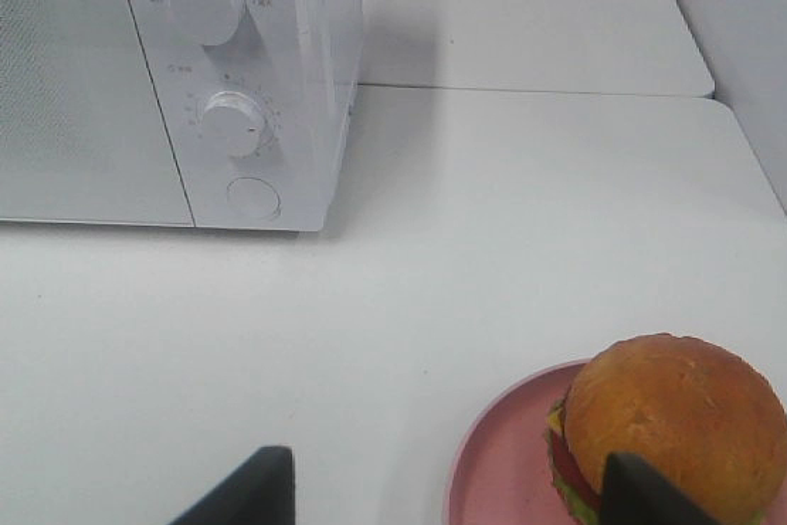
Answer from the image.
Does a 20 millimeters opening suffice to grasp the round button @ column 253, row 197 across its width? Nope
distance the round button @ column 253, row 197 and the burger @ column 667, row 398 31.8 centimeters
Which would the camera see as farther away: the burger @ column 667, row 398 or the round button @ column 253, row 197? The round button
